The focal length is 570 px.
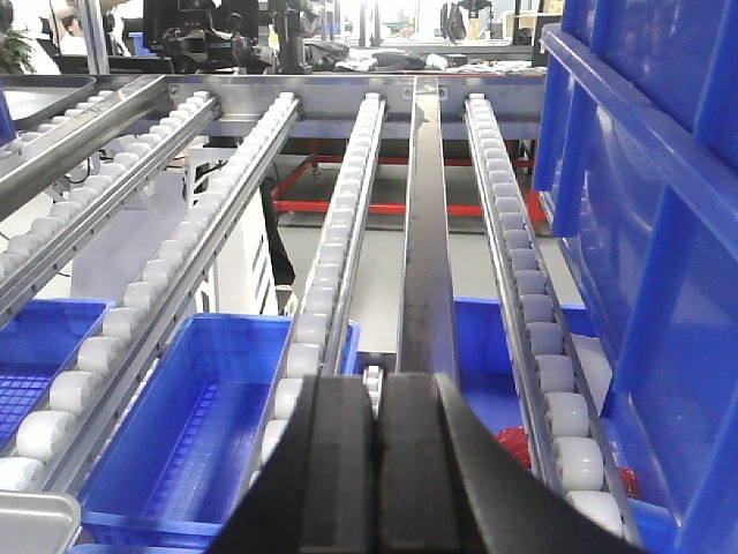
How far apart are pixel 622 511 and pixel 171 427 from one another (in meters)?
0.698

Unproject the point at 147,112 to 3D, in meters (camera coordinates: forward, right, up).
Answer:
(0.907, -0.350, 0.230)

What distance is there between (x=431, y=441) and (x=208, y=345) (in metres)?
0.973

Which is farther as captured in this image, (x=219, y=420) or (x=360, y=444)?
(x=219, y=420)

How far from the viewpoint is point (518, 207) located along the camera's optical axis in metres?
0.602

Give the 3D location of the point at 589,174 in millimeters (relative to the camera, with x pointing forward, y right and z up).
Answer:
(439, 169, 64)

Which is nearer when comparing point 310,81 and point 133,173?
point 133,173

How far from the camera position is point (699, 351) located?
269mm

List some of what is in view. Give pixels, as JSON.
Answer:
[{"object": "silver tray", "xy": [31, 522]}]

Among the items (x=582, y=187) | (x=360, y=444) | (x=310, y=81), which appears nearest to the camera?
(x=360, y=444)

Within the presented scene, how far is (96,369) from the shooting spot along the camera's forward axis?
1.363ft

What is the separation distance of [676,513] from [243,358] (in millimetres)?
809

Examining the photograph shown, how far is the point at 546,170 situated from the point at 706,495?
1.230 ft

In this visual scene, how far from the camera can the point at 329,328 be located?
46.1 cm

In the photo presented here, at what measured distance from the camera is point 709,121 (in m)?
0.250

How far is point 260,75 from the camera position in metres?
0.928

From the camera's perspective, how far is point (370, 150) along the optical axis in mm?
801

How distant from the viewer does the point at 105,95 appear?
0.949 m
